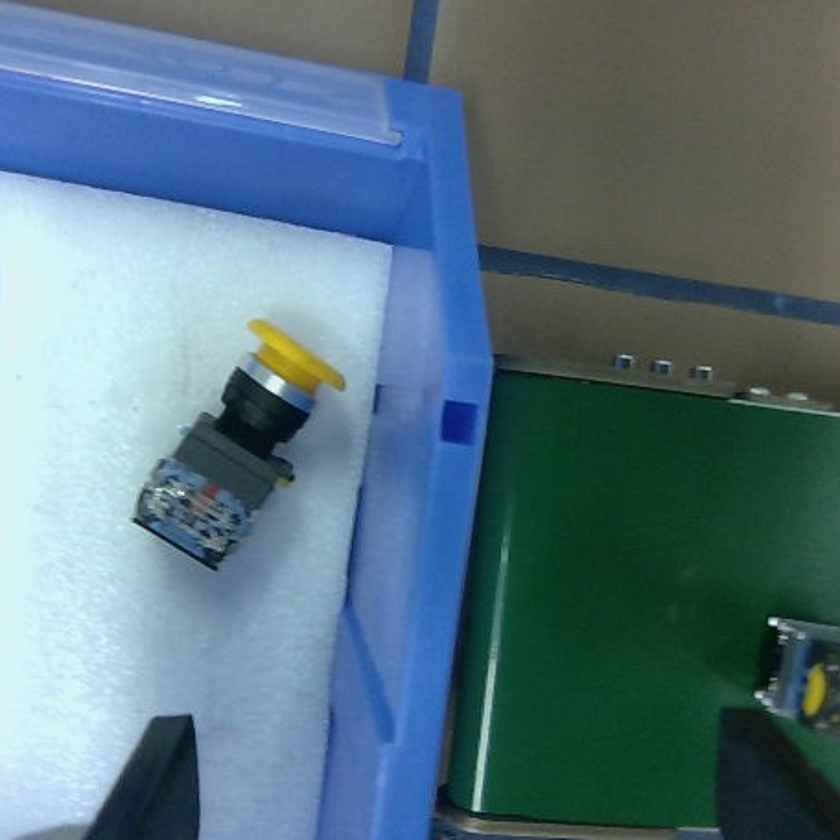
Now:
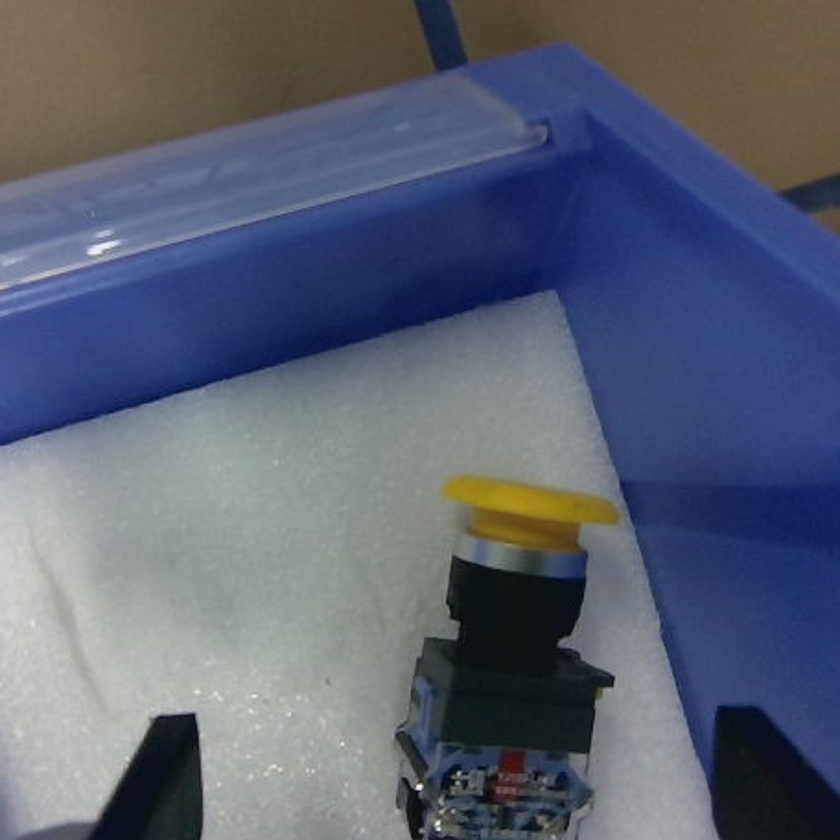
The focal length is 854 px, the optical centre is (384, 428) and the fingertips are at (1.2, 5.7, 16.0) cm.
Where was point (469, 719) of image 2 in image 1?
[196, 455]
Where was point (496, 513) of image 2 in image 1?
[273, 350]
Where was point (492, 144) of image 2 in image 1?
[364, 130]
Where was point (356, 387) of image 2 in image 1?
[235, 243]
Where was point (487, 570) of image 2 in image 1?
[250, 379]
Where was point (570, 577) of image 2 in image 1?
[298, 407]
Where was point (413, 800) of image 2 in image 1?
[144, 491]
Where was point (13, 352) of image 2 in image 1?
[32, 116]
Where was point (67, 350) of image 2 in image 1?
[64, 131]
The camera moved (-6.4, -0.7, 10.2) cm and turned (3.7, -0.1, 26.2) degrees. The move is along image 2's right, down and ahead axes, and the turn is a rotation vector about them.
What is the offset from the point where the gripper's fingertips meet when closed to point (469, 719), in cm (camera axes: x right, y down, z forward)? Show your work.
In image 1: (196, 455)
Lens distortion: small
Corrected for the turn = (196, 455) rotated by (-3.7, 0.1, -26.2) degrees = (240, 589)
Shift in x = 240 - 469 = -229 px
Pixels from centre = 240 - 384 = -144 px
Depth = (focal length · move right - pixels from centre · move ahead) / shift = (854 · (-6.4) - (-144) · 10.2) / (-229) = (-5465.6 - (-1468.8)) / (-229) = -3996.8 / (-229) = 17.5 cm
Right of the camera = (x - centre x) · depth / focal length = (469 - 384) · 17.5 / 854 = 1.7 cm
Down from the camera = (y - centre y) · depth / focal length = (719 - 428) · 17.5 / 854 = 6.0 cm
Offset = (right, down, depth) - fingertips = (1.7, 6.0, 17.5) - (1.2, 5.7, 16.0) = (0.5, 0.3, 1.5) cm
If I closed now, would that point be between the fingertips? maybe
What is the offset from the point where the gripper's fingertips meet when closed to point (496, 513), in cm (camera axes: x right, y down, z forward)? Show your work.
In image 1: (273, 350)
Lens distortion: small
Corrected for the turn = (273, 350) rotated by (-3.7, 0.1, -26.2) degrees = (264, 460)
Shift in x = 264 - 496 = -232 px
Pixels from centre = 264 - 384 = -120 px
Depth = (focal length · move right - pixels from centre · move ahead) / shift = (854 · (-6.4) - (-120) · 10.2) / (-232) = (-5465.6 - (-1224)) / (-232) = -4241.6 / (-232) = 18.3 cm
Right of the camera = (x - centre x) · depth / focal length = (496 - 384) · 18.3 / 854 = 2.4 cm
Down from the camera = (y - centre y) · depth / focal length = (513 - 428) · 18.3 / 854 = 1.8 cm
Offset = (right, down, depth) - fingertips = (2.4, 1.8, 18.3) - (1.2, 5.7, 16.0) = (1.2, -3.9, 2.3) cm
If I closed now, would that point be between the fingertips? no
